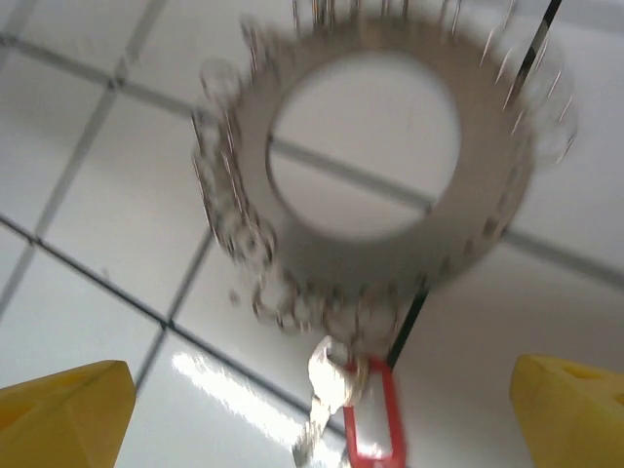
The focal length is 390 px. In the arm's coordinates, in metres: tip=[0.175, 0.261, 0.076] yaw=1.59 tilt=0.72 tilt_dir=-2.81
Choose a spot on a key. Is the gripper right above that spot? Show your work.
Key: pixel (333, 382)
Spot straight below the gripper: (363, 356)
Gap right in the image: about -0.012 m
Gap up in the image: about -0.010 m
Image right, in the arm's axes = (cos(yaw), sin(yaw)) = (cos(1.59), sin(1.59)) = (-0.019, 1.000)
Image up, in the arm's axes = (-sin(yaw), cos(yaw)) = (-1.000, -0.019)
Move = gap right * image right + gap up * image up = -0.012 * (-0.019, 1.000) + (-0.010) * (-1.000, -0.019) = (0.010, -0.012) m
New position = tip + move = (0.175, 0.261) + (0.010, -0.012) = (0.185, 0.249) m
Length of the move = sqrt(0.010^2 + (-0.012)^2) = 0.016 m
Lined up (within 0.02 m)? 0.016 < 0.02, so yes
